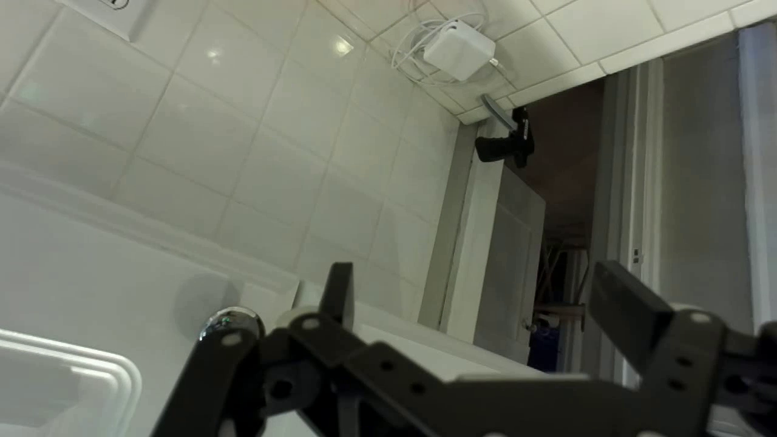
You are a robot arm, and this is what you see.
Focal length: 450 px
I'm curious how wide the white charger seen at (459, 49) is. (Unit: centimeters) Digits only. 8.4
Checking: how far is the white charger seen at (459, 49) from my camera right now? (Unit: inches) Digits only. 25.2
